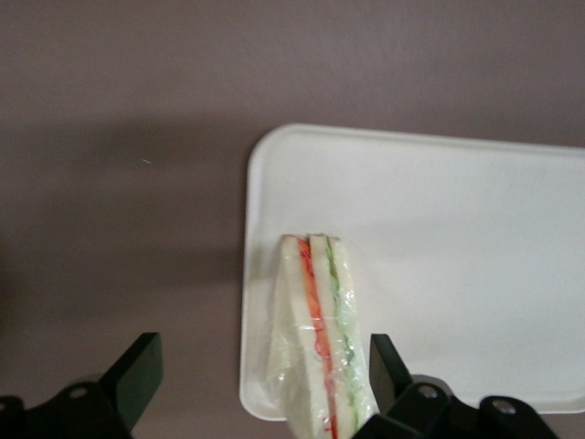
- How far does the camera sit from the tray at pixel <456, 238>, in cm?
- around 29.5 cm
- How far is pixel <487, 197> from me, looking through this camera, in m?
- around 0.285 m
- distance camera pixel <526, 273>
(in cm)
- around 31.6 cm
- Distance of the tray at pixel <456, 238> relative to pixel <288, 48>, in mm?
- around 199 mm
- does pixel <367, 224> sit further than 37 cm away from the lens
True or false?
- false
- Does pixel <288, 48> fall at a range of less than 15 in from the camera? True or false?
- true
